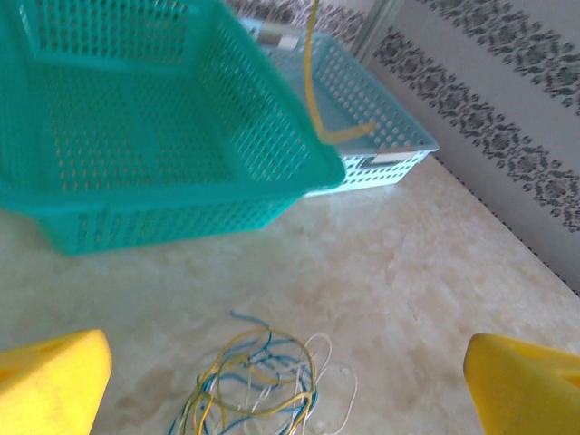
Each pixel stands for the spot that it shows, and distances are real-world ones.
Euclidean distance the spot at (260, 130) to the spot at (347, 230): 15.5 centimetres
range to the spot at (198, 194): 23.0 centimetres
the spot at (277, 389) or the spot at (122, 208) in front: the spot at (122, 208)
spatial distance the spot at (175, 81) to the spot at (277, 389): 40.9 centimetres
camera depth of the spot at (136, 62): 46.3 centimetres
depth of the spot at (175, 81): 48.4 centimetres
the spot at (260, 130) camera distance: 39.2 centimetres
